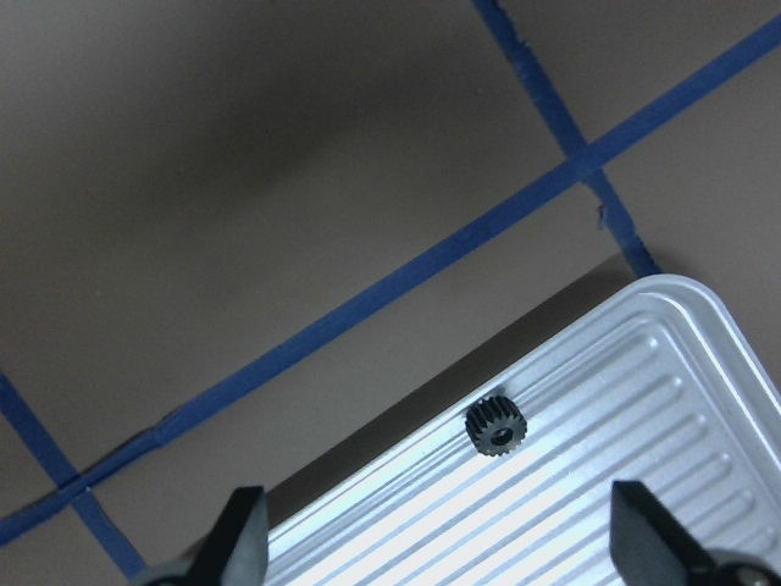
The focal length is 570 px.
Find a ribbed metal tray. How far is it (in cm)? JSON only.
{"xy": [652, 391], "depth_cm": 23.2}
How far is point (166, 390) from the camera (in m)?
0.224
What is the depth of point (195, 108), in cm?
21.5
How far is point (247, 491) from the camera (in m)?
0.141
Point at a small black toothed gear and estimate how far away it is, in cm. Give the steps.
Location: (494, 420)
Opposite edges: (479, 400), (510, 450)
Size in the image = √((510 − 479)² + (450 − 400)²) = 59 px
Real size ≈ 2.2 cm
Depth = focal length × real size / size in the image = 570 × 2.2 / 59 = 21.3 cm
